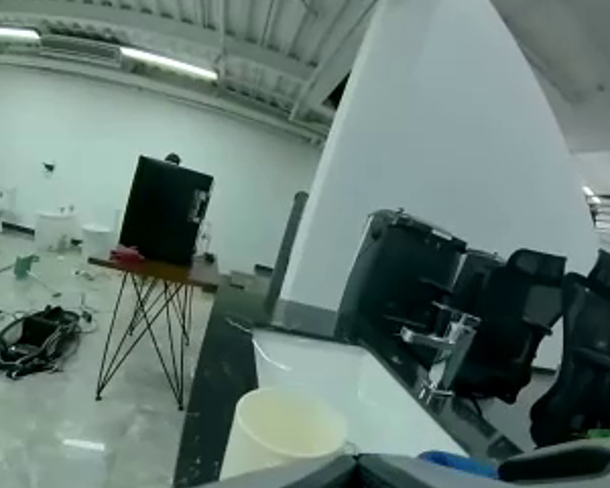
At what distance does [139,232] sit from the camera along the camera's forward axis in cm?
154.2

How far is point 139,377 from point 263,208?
11.819 feet

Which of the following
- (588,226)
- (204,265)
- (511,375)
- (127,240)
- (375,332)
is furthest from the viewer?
(588,226)

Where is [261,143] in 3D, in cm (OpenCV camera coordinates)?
(-70.3, -159.9, 494.9)

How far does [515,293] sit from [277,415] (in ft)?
5.842

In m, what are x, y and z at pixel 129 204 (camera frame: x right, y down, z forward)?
(-0.886, -0.222, 1.512)

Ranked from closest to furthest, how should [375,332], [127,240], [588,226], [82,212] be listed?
[375,332], [127,240], [588,226], [82,212]

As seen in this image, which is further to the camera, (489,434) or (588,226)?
(588,226)

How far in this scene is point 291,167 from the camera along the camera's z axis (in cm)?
508.8

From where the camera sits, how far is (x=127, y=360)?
1864mm

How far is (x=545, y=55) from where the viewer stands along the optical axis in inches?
148.01

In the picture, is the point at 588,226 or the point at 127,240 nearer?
the point at 127,240

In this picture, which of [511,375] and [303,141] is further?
[303,141]

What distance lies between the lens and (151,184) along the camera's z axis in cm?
153.4

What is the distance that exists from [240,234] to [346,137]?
3829 mm

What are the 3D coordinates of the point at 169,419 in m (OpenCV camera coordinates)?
(-0.753, 0.895, 1.422)

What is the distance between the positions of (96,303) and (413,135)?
3057mm

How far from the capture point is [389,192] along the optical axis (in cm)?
219.8

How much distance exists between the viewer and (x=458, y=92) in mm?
2357

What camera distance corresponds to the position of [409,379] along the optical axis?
1.873 ft

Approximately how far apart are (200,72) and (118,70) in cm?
161.0

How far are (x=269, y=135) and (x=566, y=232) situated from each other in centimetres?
444.4

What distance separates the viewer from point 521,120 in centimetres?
261.9
